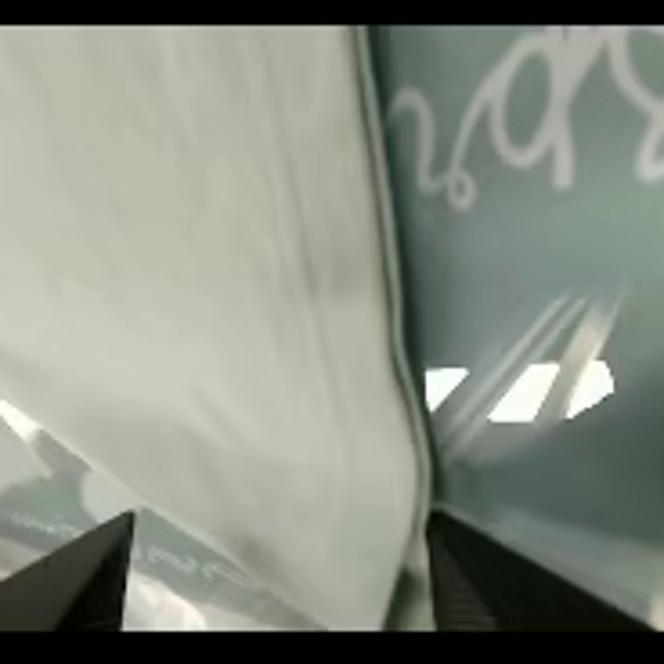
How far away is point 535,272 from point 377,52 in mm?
38

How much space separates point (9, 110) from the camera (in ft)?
0.553

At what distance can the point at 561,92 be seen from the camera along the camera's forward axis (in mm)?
104

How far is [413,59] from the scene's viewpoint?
11.2 cm

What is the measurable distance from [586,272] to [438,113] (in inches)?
1.17

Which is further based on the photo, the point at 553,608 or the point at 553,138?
the point at 553,608

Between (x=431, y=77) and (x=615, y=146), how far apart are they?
2.5 cm

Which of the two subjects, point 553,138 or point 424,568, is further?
point 424,568

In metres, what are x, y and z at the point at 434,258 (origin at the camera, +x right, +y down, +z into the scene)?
(0.016, -0.011, 0.130)

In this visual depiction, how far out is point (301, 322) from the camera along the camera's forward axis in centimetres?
15.5

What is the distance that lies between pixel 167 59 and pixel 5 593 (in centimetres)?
9.5

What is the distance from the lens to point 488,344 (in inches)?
5.26

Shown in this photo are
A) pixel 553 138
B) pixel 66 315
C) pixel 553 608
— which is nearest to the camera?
pixel 553 138

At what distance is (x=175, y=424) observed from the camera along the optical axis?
0.669 feet

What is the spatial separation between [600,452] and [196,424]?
0.326ft

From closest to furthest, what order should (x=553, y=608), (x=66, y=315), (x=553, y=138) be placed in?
(x=553, y=138) < (x=553, y=608) < (x=66, y=315)

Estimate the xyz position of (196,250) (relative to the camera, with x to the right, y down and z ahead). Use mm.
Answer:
(-26, -16, 160)

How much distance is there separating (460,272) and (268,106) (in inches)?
1.54

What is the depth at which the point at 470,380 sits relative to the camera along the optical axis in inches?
5.52

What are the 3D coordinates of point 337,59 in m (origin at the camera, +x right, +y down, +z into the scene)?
(0.001, -0.038, 0.118)

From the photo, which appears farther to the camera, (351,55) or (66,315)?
(66,315)

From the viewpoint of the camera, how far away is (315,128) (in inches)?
4.99

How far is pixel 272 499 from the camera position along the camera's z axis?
0.650ft
